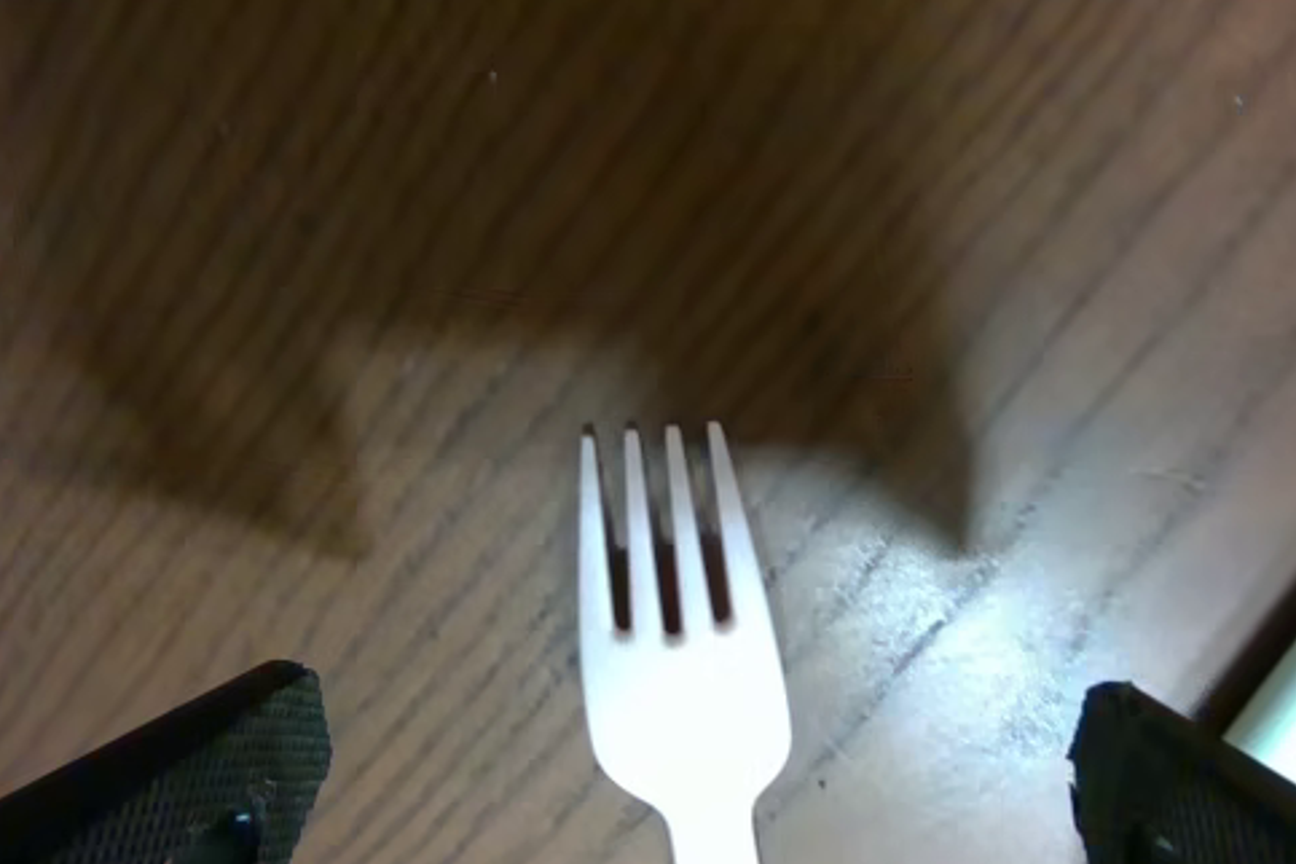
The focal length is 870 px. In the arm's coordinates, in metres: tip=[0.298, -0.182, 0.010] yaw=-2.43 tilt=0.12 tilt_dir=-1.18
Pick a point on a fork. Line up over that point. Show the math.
Fork: pixel (680, 685)
Where the gripper would land: (685, 634)
Error right in the image: about -0.001 m
Error up in the image: about -0.009 m
Image right, in the arm's axes = (cos(yaw), sin(yaw)) = (cos(-2.43), sin(-2.43)) = (-0.757, -0.653)
Image up, in the arm's axes = (-sin(yaw), cos(yaw)) = (0.653, -0.757)
Move = error right * image right + error up * image up = -0.001 * (-0.757, -0.653) + (-0.009) * (0.653, -0.757) = (-0.005, 0.007) m
Goal = tip + move = (0.298, -0.182) + (-0.005, 0.007) = (0.293, -0.175) m
Length of the move = sqrt((-0.005)^2 + 0.007^2) = 0.009 m
Lined up already (within 0.02 m)? 0.009 < 0.02, so yes
